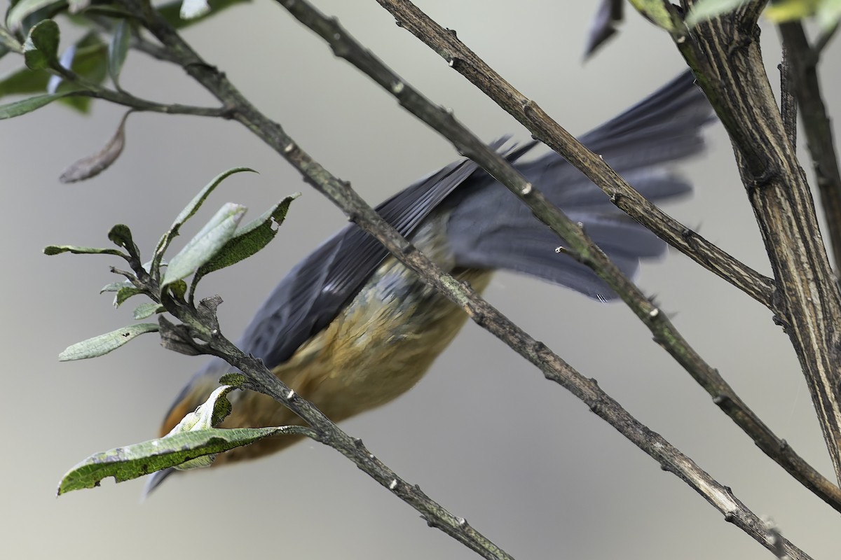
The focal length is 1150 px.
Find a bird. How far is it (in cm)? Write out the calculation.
Location: (469, 234)
Endpoints: (146, 491), (709, 108)
Apparent span = √((709 - 146)² + (491 - 108)²) = 681 px
Real span ≈ 13.5 cm
Depth = focal length × real span / apparent span = 1150 × 13.5 / 681 = 22.8 cm
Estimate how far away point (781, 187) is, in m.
0.132
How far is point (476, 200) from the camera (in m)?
0.230
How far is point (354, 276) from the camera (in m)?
0.233
